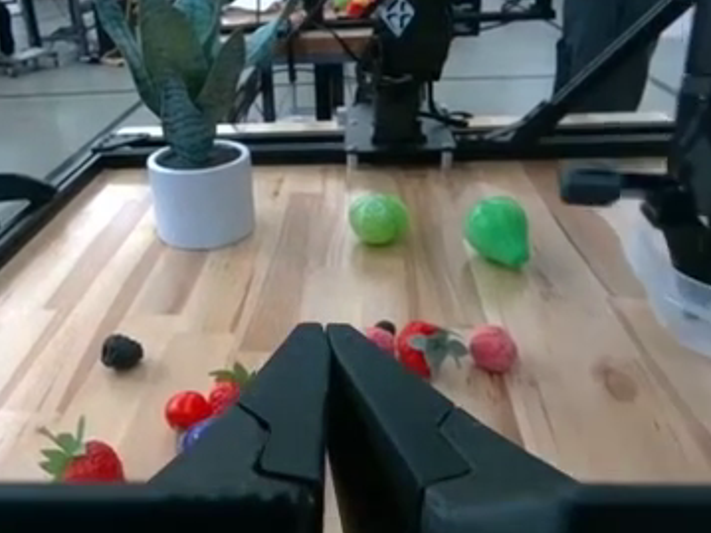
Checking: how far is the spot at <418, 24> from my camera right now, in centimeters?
69.9 cm

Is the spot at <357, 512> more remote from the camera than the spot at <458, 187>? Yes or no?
no

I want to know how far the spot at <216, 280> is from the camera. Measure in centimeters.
50.3 cm

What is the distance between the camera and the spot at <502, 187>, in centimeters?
67.9 cm

